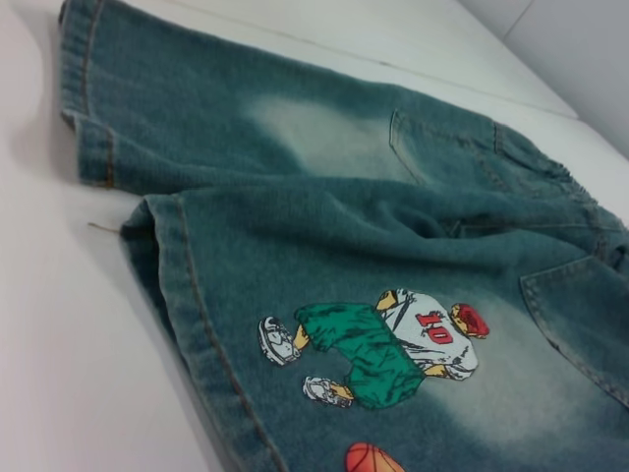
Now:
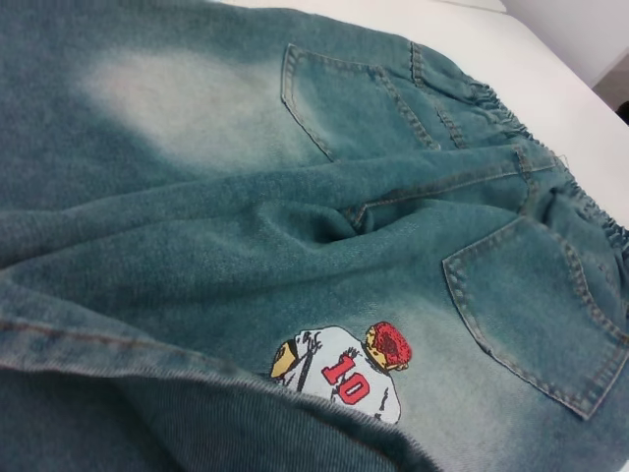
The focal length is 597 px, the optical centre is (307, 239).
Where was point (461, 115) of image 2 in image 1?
[537, 183]
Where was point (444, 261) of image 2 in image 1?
[522, 278]
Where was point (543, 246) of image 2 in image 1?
[611, 283]
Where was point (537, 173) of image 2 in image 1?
[606, 231]
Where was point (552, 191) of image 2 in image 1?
[620, 250]
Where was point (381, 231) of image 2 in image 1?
[474, 240]
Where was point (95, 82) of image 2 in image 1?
[258, 113]
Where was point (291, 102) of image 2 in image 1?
[397, 148]
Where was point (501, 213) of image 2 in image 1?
[575, 250]
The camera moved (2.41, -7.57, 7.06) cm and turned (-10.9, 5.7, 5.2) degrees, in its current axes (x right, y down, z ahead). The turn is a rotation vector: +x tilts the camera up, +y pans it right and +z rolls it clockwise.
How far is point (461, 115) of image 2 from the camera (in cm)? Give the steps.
Match in image 1: (537, 183)
Lens distortion: small
With the camera's turn undone = (537, 183) rotated by (10.9, -5.7, -5.2) degrees = (467, 50)
Shift in y = 50 - 115 = -65 px
Pixels from centre = 50 - 239 = -189 px
Depth = (focal length * move down - pixels from centre * move ahead) / shift = (597 * (-7.57) - (-189) * 7.06) / (-65) = (-4519.29 - (-1334.34)) / (-65) = -3184.95 / (-65) = 49.0 cm
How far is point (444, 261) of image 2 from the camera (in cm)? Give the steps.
Match in image 1: (522, 278)
Lens distortion: small
With the camera's turn undone = (522, 278) rotated by (10.9, -5.7, -5.2) degrees = (456, 148)
Shift in y = 148 - 261 = -113 px
Pixels from centre = 148 - 239 = -91 px
Depth = (focal length * move down - pixels from centre * move ahead) / shift = (597 * (-7.57) - (-91) * 7.06) / (-113) = (-4519.29 - (-642.46)) / (-113) = -3876.83 / (-113) = 34.3 cm
